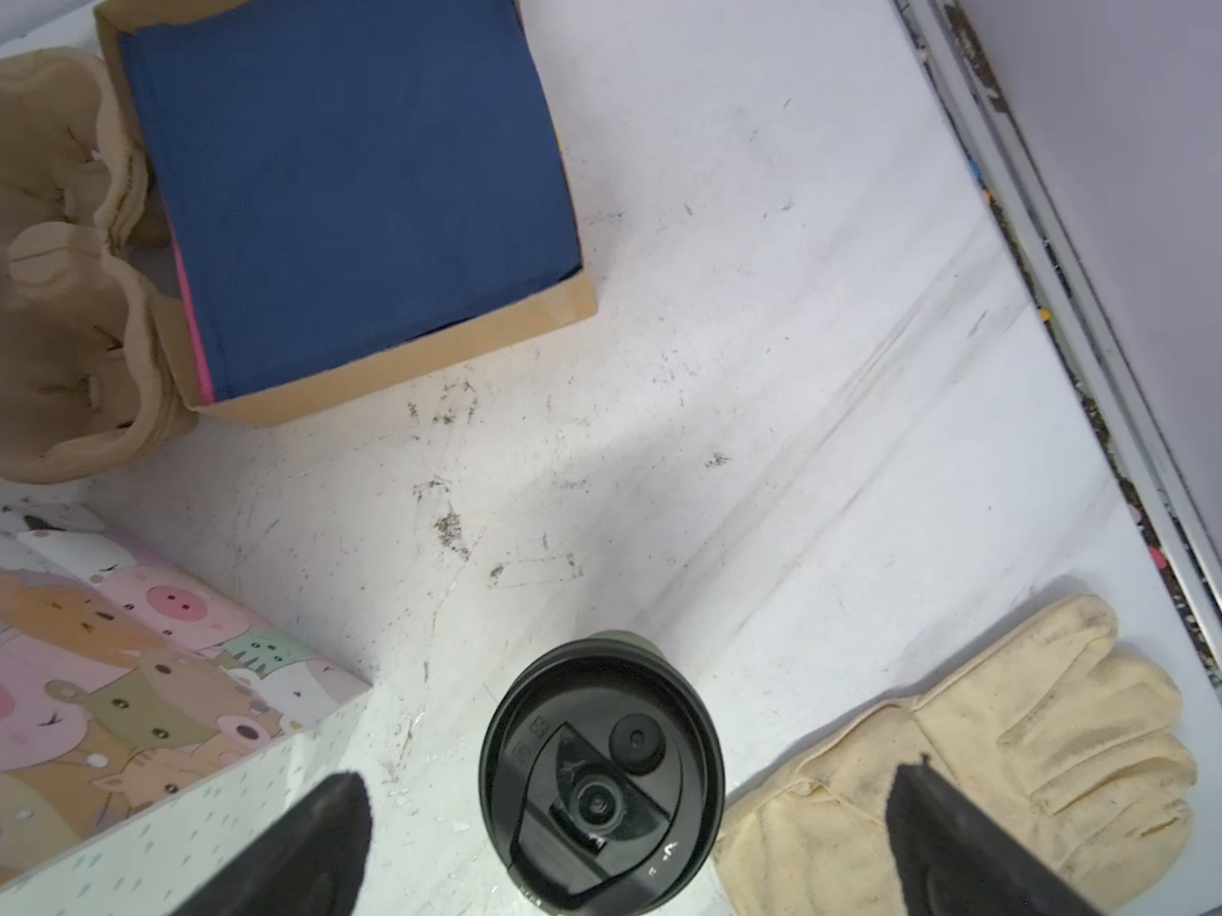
Query: Do you know how wide the lid is?
Result: About 0.081 metres.
